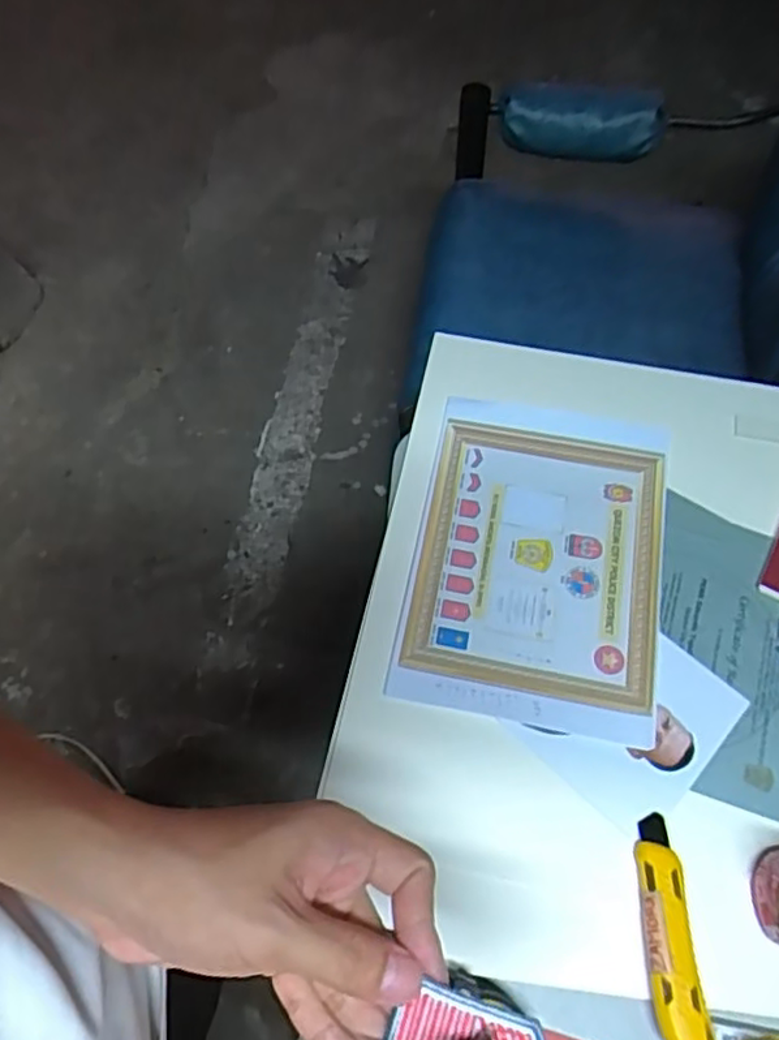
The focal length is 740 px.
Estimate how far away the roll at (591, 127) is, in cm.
127.8
